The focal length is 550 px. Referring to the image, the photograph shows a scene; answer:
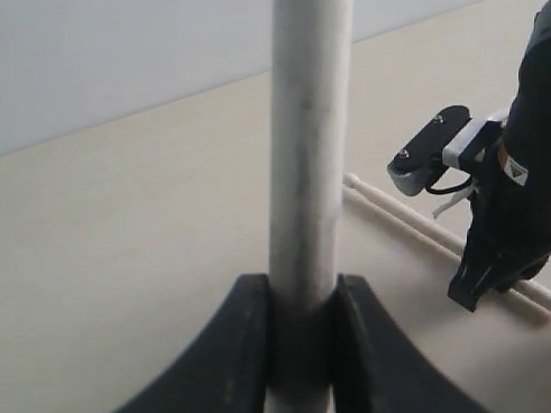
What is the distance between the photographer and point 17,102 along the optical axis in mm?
628

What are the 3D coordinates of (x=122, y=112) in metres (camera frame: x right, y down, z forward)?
(-0.186, -0.115, 0.680)

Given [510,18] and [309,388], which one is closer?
[309,388]

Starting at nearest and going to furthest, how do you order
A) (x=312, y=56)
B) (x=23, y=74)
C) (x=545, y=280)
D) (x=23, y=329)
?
(x=312, y=56) < (x=545, y=280) < (x=23, y=329) < (x=23, y=74)

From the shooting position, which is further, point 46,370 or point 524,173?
point 46,370

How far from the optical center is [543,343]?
43.0 cm

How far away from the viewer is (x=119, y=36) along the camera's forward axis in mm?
605

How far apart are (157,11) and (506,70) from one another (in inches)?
15.95

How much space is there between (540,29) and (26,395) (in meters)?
0.463

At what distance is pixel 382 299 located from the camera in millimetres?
475

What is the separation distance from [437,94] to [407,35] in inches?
4.95

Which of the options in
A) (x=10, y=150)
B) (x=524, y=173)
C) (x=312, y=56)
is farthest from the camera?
(x=10, y=150)

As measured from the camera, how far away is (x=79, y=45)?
59.9cm

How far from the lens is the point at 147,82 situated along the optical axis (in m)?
0.658

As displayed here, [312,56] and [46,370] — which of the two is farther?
[46,370]

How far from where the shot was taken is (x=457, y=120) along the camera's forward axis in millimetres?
398

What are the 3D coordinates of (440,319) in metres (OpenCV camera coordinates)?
(0.135, 0.092, 0.455)

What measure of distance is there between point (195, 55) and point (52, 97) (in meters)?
0.168

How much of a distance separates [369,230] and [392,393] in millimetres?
451

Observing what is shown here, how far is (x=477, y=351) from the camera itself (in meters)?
0.434

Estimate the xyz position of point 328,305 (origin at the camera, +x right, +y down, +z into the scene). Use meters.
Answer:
(0.010, 0.019, 0.106)

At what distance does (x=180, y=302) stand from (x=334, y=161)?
0.428 meters

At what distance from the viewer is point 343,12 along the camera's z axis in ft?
0.294
